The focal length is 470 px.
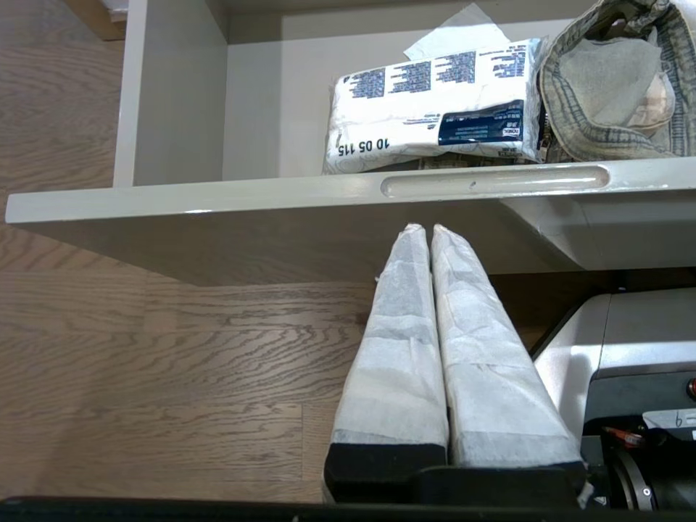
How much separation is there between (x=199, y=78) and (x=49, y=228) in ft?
0.744

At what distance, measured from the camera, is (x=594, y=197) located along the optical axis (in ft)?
0.814

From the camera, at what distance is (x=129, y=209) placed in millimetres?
282

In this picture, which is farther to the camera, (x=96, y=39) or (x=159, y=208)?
(x=96, y=39)

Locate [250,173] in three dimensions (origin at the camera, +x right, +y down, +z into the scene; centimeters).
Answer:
(-10.1, -9.2, 50.8)

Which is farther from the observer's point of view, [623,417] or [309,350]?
[309,350]

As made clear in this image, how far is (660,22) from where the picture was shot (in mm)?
404

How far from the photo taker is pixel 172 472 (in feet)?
2.795

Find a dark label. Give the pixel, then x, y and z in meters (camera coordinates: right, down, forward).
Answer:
(481, 126), at (0.112, -0.113, 0.389)

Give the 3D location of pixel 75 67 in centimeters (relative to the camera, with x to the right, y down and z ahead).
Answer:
(-59.6, -42.6, 108.8)

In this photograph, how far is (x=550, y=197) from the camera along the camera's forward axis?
0.815ft

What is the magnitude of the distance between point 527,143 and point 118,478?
34.94 inches

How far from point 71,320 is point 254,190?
844 mm

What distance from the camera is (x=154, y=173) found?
0.376 metres

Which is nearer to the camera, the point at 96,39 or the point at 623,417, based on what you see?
the point at 623,417

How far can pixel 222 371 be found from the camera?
877mm

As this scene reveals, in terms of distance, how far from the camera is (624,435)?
21.21 inches

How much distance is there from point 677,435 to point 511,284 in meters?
0.356
